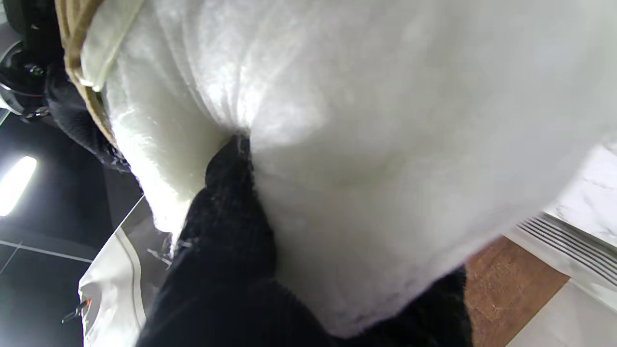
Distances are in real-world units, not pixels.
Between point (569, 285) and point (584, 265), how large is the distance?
0.116 ft

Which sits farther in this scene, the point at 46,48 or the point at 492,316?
the point at 492,316

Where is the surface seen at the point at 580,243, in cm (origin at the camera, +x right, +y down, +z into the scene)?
(41.1, 8.6, 38.2)

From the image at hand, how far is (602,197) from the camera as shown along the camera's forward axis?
0.28 m

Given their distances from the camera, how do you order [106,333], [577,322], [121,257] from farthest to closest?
[121,257]
[106,333]
[577,322]

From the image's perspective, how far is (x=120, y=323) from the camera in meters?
0.83

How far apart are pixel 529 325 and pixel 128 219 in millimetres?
1211

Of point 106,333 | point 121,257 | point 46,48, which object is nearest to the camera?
point 46,48

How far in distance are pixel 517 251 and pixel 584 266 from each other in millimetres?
78

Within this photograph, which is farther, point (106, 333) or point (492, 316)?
point (106, 333)

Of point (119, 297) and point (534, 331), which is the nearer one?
point (534, 331)

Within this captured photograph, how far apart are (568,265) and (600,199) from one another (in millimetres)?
154

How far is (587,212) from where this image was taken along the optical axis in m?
0.32

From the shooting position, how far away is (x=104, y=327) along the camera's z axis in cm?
87.0

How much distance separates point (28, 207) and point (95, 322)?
2994mm

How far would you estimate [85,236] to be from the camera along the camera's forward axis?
310.0 centimetres

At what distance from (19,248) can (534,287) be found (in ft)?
12.41

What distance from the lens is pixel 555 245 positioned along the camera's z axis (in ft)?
1.31

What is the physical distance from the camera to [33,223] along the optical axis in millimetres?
2761

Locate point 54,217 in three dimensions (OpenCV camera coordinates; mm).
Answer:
(-2850, 378, 2979)

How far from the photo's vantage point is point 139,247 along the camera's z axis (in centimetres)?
94.7

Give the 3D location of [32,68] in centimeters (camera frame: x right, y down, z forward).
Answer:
(-20.8, -8.9, 19.8)

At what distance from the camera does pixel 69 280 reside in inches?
104.40
